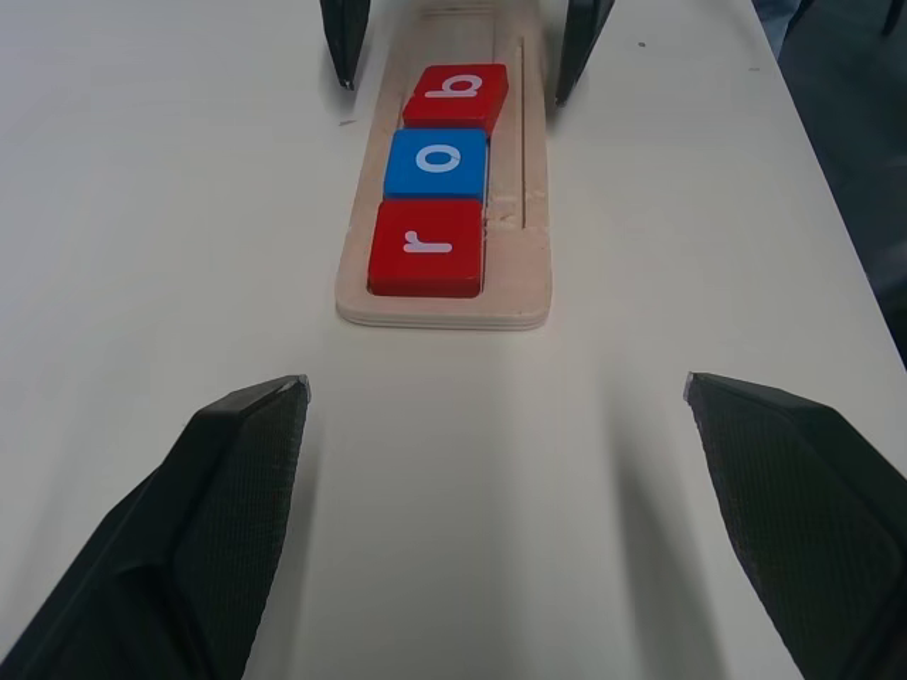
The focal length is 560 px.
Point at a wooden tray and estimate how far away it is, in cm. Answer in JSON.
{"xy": [455, 31], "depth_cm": 23.2}
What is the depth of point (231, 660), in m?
0.070
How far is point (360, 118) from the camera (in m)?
0.206
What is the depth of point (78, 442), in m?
0.142
